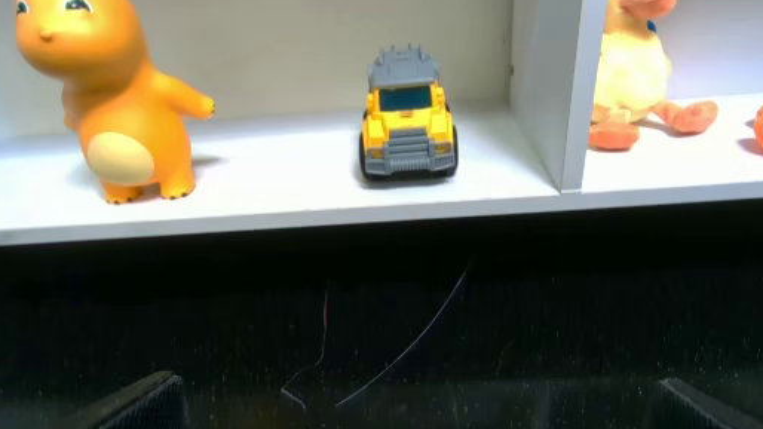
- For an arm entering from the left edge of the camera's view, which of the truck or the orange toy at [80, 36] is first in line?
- the orange toy
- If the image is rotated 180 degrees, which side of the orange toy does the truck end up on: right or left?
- left
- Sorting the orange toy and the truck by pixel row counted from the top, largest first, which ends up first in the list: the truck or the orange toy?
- the truck
